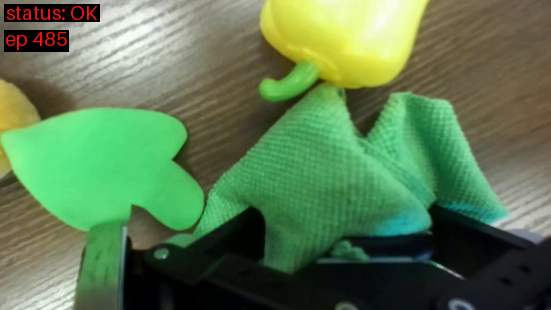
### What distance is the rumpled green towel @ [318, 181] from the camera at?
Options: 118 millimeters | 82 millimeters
118 millimeters

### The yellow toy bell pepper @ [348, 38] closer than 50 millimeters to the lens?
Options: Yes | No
No

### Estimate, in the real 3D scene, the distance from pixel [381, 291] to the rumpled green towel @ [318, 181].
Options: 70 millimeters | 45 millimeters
45 millimeters

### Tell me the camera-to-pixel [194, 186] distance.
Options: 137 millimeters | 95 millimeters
137 millimeters

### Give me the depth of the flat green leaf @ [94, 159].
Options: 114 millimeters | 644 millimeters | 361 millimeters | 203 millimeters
114 millimeters

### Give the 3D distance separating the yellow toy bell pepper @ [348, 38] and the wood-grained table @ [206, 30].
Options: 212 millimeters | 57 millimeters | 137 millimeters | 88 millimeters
57 millimeters

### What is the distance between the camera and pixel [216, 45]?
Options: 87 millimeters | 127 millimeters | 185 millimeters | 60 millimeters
127 millimeters

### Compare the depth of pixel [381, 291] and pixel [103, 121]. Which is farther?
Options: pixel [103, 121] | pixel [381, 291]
pixel [103, 121]

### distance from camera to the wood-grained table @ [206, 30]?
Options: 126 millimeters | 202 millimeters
126 millimeters

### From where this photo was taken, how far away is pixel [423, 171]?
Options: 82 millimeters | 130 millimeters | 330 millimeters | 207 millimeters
130 millimeters

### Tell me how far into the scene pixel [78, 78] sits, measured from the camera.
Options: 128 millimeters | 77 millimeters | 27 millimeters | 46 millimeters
128 millimeters

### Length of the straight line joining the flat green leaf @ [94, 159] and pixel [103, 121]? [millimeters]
14 millimeters

